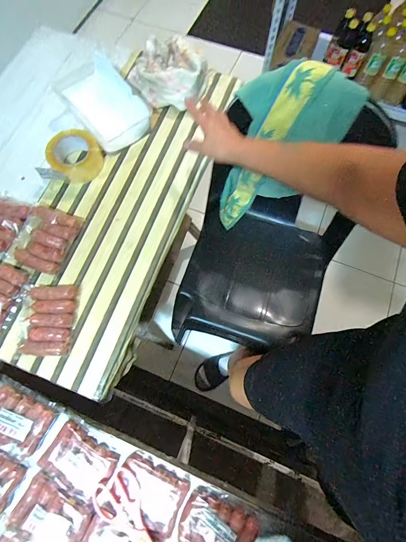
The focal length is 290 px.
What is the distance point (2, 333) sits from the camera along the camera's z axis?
566 millimetres

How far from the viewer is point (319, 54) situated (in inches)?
63.20

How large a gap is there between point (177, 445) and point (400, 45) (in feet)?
5.942

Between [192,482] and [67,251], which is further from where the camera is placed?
[67,251]

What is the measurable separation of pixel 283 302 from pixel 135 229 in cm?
43.5

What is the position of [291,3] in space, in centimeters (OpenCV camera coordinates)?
(45.3, -136.2, 149.0)

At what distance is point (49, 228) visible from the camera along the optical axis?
61.4cm

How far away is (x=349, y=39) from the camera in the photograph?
1.312 meters

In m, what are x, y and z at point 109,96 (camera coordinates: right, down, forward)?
(-0.226, -0.424, 0.708)

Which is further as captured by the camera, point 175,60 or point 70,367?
point 175,60

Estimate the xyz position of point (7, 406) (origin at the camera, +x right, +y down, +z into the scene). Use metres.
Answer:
(-0.375, 0.259, 0.564)

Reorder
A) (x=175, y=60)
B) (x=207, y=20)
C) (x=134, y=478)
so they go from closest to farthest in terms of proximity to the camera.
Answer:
(x=134, y=478) < (x=175, y=60) < (x=207, y=20)

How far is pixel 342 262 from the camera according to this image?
1.369 meters

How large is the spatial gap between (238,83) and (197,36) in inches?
57.99

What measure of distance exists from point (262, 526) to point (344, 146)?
0.644m

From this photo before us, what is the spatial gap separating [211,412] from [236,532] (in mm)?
664

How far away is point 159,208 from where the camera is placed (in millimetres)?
645

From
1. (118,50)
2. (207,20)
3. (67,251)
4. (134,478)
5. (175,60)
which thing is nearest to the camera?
(134,478)

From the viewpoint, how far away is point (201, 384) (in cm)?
118.5

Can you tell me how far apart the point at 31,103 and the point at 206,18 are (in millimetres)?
1544

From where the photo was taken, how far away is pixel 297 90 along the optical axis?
0.594 meters

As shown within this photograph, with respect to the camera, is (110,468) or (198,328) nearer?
(110,468)

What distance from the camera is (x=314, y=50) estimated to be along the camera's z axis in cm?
157.1
